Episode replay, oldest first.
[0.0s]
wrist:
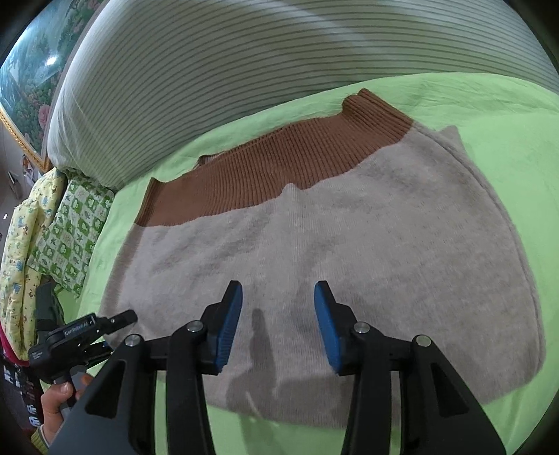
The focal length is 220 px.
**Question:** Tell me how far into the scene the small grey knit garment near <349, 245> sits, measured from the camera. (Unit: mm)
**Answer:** 165 mm

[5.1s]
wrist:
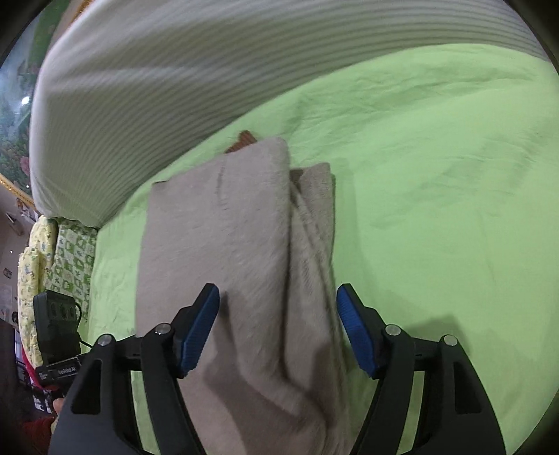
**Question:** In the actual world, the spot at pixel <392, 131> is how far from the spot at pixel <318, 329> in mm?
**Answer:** 166 mm

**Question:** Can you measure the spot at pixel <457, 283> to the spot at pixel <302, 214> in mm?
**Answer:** 114 mm

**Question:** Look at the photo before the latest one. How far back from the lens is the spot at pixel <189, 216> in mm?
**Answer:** 260 mm

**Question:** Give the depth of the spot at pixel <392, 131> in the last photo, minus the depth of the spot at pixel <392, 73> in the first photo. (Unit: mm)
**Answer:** -36 mm

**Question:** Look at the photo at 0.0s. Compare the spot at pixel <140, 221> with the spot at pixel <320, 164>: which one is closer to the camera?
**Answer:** the spot at pixel <320, 164>

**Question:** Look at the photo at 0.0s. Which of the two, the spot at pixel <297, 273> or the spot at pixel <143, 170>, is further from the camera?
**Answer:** the spot at pixel <143, 170>

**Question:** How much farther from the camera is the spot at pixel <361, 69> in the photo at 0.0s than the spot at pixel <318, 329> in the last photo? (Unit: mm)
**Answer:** 86 mm

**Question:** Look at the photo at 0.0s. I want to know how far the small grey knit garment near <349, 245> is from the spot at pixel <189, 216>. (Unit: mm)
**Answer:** 197 mm

